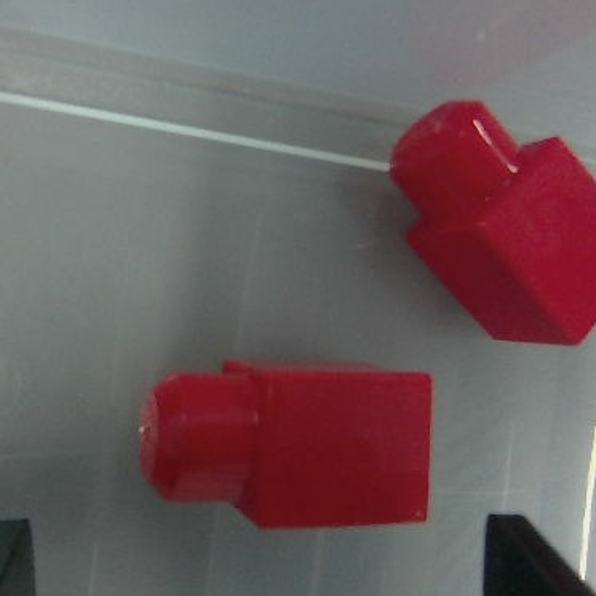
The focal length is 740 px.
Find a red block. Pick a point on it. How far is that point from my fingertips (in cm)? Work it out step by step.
Where the fingertips would meet: pixel (253, 533), depth ≈ 16.0 cm
Red block: pixel (296, 443), depth ≈ 14.5 cm
Ahead = object depth - fingertip depth = 14.5 - 16.0 = -1.5 cm
Right of the fingertips ≈ 0.7 cm
Down from the fingertips ≈ -2.3 cm
Total distance = √(ahead² + right² + down²) = √((-1.5)² + 0.7² + (-2.3)²) = 2.8 cm
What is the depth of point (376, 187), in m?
0.19
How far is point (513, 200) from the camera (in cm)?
16.2
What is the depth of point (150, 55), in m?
0.18
